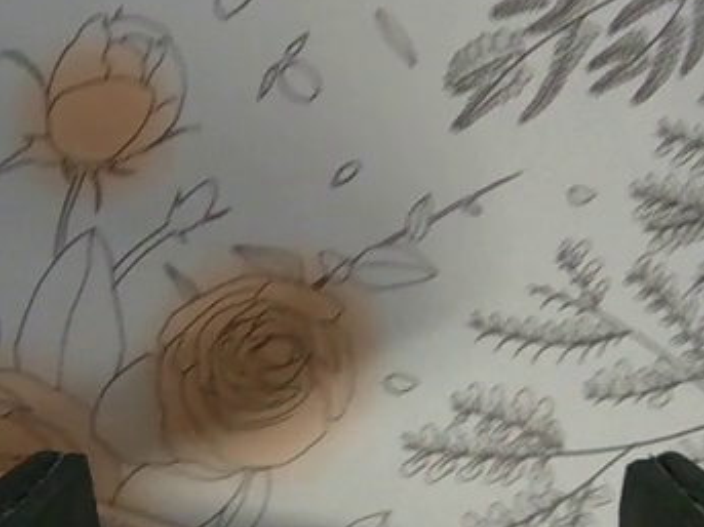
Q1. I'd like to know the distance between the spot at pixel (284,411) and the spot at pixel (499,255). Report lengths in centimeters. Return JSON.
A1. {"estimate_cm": 3.7}

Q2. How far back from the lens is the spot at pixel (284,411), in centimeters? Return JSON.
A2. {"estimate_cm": 12.0}

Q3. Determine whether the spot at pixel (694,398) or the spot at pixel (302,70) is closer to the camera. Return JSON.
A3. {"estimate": "spot at pixel (302,70)"}

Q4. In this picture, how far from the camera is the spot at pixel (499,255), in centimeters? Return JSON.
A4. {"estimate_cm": 12.6}

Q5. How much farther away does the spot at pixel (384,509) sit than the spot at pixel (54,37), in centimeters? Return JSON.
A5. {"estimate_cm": 2.3}

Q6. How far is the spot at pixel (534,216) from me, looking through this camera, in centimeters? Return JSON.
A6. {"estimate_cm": 12.7}

